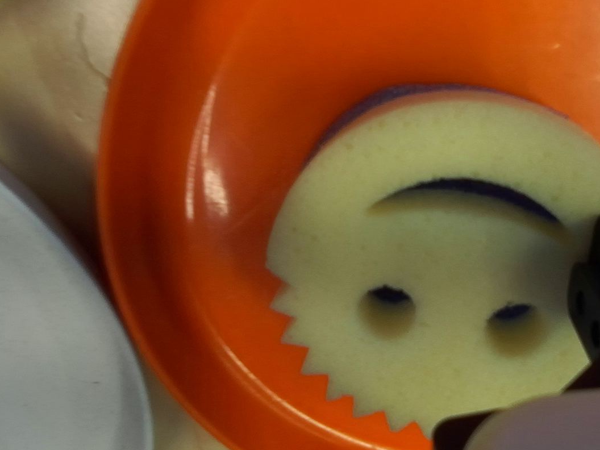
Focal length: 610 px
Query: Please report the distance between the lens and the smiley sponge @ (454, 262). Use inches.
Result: The camera is 6.0 in from the smiley sponge @ (454, 262).
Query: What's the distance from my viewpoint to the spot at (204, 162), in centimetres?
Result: It's 19.3 cm away.
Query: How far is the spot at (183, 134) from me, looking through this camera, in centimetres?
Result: I'd say 18.8 cm.
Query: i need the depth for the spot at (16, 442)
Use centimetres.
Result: The depth is 24.5 cm.
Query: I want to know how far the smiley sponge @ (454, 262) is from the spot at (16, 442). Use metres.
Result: Best guess: 0.189 m.
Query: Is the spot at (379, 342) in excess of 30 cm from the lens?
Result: No.
